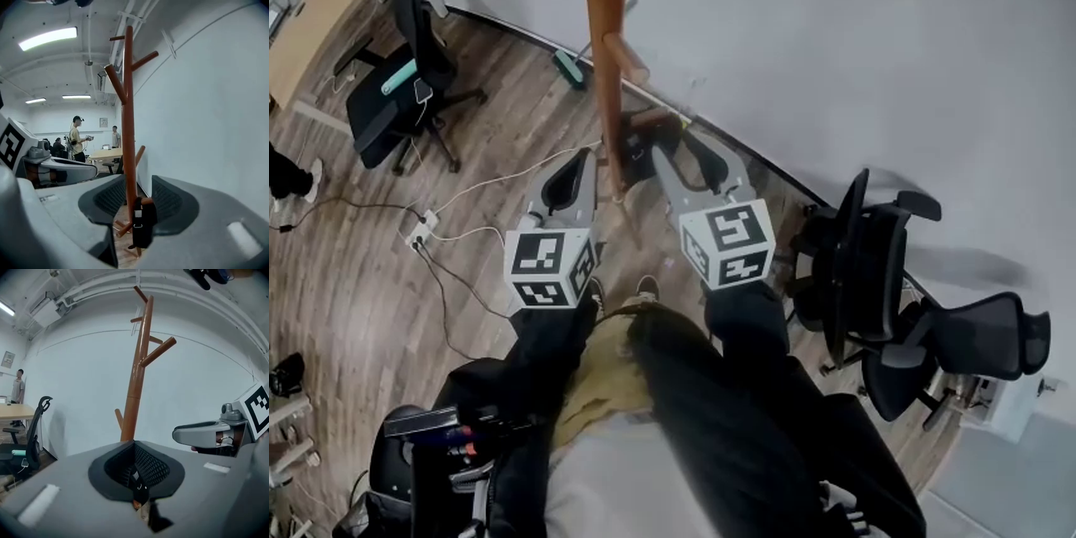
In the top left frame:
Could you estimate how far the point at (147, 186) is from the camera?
49.9 in
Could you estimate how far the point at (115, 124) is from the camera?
194.7 in
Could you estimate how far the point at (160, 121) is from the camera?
38.1 in
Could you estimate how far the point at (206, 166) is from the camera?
17.3 in
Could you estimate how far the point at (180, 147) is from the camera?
27.0 in
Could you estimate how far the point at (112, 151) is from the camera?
97.1 in
